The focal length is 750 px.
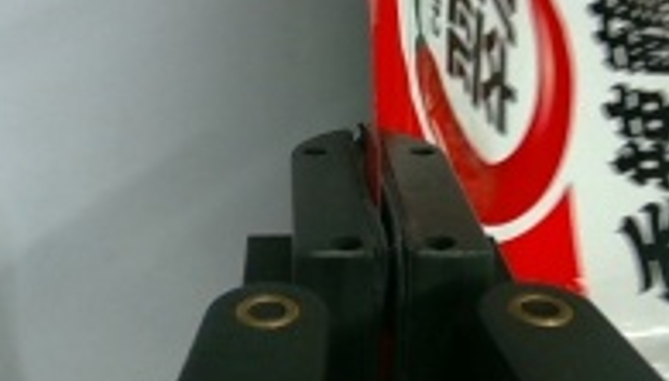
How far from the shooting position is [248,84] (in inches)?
5.70

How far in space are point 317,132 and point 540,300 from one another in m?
0.075

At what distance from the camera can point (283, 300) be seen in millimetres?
80

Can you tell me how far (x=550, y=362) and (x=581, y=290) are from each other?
8.5 cm

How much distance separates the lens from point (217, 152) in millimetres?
137

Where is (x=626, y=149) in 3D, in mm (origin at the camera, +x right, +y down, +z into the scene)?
(64, -9, 165)

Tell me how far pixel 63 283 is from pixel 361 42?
0.078 metres

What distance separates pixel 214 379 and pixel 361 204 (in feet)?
0.122

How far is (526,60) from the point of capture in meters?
0.164

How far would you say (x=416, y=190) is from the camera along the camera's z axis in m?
0.097

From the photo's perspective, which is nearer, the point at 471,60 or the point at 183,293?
the point at 183,293

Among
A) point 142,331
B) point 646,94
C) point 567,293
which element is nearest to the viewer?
point 567,293

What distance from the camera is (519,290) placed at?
0.082 meters

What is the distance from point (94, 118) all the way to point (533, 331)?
8.8 centimetres

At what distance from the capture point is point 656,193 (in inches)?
6.39

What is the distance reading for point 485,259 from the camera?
0.274ft

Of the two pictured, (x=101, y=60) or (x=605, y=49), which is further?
(x=605, y=49)

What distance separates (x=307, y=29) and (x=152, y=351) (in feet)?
0.238

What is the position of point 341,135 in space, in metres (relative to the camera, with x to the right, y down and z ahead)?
(0.001, -0.009, 0.127)

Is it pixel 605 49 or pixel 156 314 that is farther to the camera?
pixel 605 49

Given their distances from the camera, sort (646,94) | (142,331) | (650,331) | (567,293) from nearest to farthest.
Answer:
(567,293)
(142,331)
(650,331)
(646,94)

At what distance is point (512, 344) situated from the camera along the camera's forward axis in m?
0.072

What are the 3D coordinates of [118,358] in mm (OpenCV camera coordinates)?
(-35, 27, 118)
